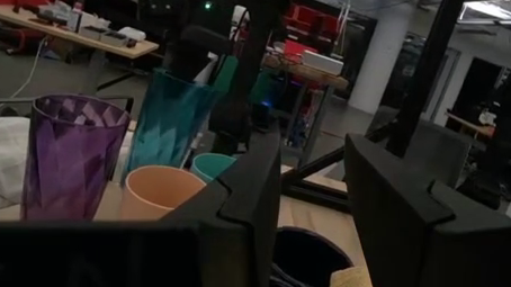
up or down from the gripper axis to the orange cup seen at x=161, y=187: down
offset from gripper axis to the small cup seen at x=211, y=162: 99 millimetres to the left; 173 millimetres down
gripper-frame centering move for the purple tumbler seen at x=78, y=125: 201 millimetres to the left; 87 millimetres down
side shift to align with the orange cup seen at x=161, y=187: 132 millimetres to the left
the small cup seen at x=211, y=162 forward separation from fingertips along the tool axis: 283 millimetres
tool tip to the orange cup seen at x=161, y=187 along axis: 206 millimetres
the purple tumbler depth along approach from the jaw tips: 204 millimetres
